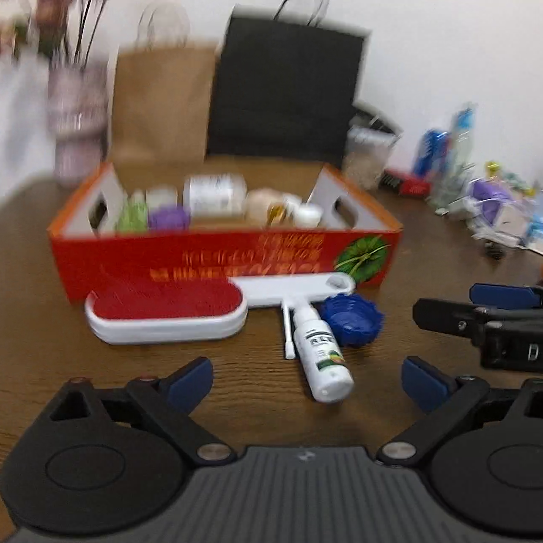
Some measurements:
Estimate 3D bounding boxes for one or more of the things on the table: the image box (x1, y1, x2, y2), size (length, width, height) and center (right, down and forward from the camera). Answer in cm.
1. white bottle: [293, 300, 354, 403], [8.2, 2.6, 2.9], [3.0, 6.0, 22.6] cm

